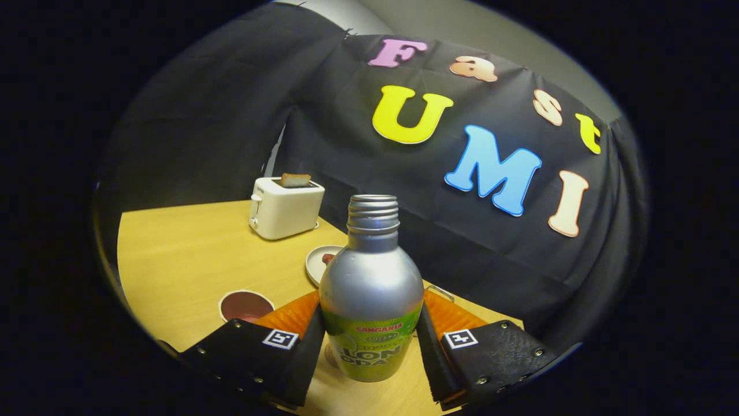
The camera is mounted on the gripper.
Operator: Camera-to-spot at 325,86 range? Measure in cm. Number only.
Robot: 78.6
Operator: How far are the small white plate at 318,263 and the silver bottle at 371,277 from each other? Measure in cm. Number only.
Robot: 39.4
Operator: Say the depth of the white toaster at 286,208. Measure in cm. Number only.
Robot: 47.9
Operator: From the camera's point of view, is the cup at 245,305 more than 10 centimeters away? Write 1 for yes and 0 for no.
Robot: 1
